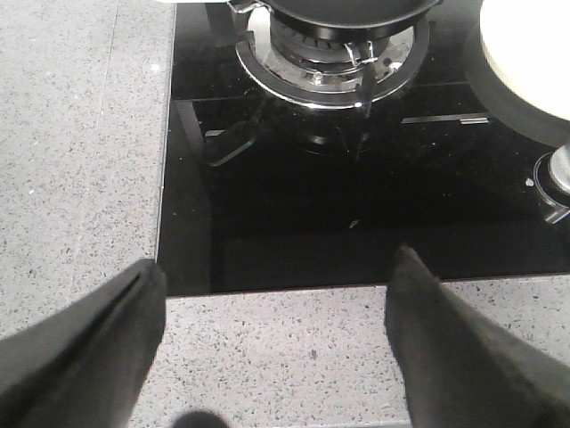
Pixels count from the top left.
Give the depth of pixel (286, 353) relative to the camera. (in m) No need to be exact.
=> I'd say 0.29 m.
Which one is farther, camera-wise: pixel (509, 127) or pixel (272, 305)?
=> That's pixel (509, 127).
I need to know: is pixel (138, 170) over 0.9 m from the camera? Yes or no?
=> No
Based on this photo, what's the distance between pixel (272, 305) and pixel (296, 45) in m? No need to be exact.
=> approx 0.22 m
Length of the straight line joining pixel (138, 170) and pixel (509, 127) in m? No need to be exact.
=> My estimate is 0.31 m.
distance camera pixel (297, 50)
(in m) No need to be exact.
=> Looks like 0.37 m.
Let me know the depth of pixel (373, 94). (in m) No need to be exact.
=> 0.37 m or so.
